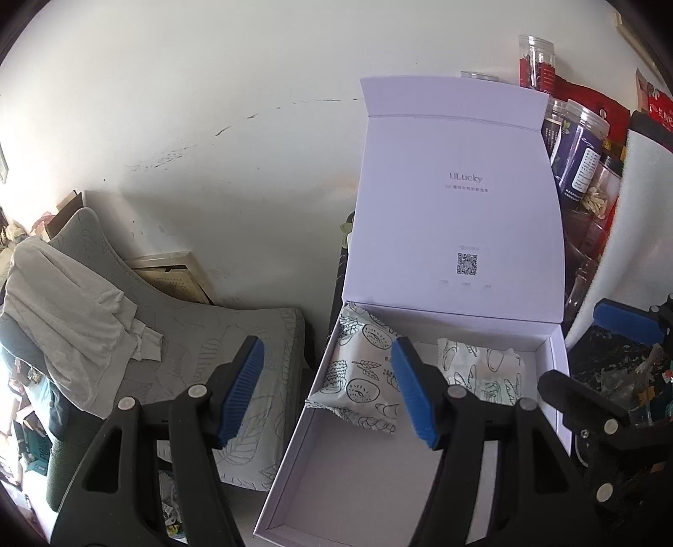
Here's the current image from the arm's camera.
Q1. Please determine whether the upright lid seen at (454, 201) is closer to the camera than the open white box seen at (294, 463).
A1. No

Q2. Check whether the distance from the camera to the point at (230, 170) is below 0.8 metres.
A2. Yes

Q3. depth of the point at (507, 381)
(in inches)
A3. Roughly 6.5 inches from the viewpoint.

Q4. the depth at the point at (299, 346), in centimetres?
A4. Its depth is about 66.0 centimetres.

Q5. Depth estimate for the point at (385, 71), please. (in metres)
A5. The point at (385, 71) sits about 0.291 metres away.

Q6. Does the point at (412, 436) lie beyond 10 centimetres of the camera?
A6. Yes

